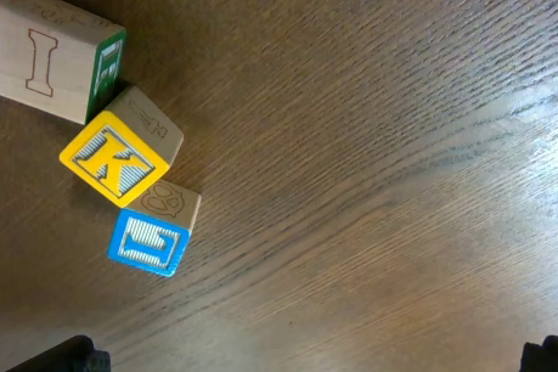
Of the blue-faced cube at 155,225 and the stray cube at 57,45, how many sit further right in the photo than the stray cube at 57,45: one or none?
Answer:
one
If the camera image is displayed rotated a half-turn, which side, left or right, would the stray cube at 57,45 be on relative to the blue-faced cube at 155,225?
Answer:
right
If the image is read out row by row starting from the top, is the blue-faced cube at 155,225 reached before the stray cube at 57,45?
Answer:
no
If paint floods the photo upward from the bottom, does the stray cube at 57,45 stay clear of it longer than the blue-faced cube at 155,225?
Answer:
yes
